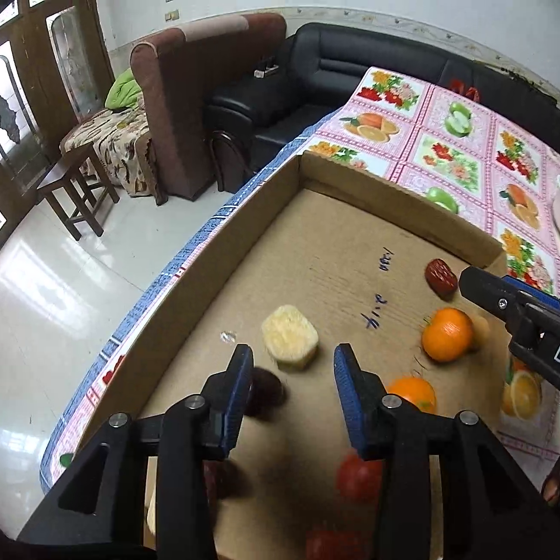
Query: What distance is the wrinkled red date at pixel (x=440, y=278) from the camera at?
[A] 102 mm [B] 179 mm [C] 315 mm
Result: B
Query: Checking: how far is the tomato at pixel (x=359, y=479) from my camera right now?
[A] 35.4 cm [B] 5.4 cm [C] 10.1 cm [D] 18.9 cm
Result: C
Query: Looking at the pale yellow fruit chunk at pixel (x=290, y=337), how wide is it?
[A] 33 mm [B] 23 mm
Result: A
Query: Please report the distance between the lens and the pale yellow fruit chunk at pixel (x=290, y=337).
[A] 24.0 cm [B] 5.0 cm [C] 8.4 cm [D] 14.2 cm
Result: D
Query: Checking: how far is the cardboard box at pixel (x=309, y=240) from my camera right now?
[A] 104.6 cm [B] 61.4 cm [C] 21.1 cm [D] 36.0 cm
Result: C
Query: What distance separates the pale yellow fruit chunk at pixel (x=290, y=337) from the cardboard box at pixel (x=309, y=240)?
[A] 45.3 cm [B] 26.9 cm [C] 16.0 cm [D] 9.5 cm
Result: D
